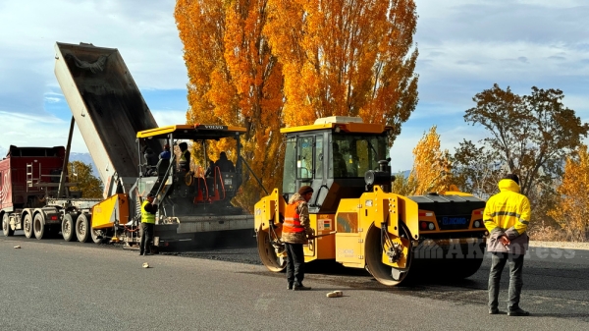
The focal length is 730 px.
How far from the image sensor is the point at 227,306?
338 inches

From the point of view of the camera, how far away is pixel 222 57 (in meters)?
27.5

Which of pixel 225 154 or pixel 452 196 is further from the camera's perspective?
pixel 225 154

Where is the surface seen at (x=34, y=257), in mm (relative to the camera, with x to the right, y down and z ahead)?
(-5356, 1903, 15031)

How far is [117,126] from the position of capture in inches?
744

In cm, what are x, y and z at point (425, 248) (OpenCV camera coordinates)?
(176, 112, 977)

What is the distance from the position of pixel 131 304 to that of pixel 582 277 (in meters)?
6.94

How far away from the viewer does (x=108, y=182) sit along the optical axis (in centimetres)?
1847

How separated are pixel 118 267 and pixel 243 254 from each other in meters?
3.23

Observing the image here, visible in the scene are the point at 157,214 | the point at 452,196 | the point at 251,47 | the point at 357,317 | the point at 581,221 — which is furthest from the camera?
the point at 581,221

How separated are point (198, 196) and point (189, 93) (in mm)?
11142

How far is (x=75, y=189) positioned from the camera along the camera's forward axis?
77.5 feet

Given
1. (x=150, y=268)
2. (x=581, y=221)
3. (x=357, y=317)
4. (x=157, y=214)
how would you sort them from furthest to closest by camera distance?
(x=581, y=221), (x=157, y=214), (x=150, y=268), (x=357, y=317)

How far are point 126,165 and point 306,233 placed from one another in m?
9.46

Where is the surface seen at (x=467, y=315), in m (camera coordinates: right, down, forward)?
(1.89, 1.64, 7.93)

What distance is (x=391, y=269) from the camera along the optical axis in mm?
10531

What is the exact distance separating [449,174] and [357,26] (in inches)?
317

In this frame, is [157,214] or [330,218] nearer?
[330,218]

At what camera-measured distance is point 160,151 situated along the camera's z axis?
1802cm

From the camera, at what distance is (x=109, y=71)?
63.8 ft

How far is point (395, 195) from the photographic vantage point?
391 inches

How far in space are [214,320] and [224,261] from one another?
6.47m

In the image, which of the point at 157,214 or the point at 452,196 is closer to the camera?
the point at 452,196
